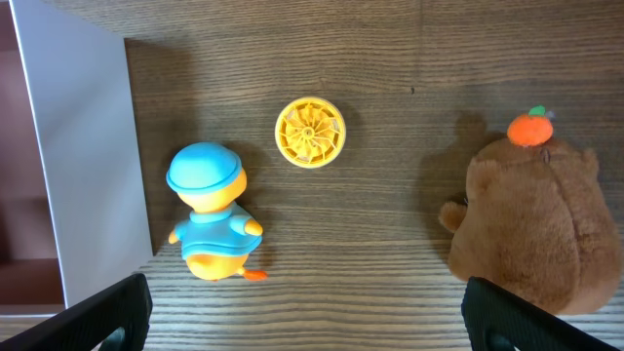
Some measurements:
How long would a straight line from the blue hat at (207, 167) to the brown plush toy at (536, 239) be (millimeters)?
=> About 206 millimeters.
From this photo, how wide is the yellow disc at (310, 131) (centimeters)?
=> 5.1 centimeters or so.
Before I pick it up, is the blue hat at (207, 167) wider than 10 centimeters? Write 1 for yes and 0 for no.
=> 0
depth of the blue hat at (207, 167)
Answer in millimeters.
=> Approximately 218 millimeters.
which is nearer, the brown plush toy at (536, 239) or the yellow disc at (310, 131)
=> Closer: the brown plush toy
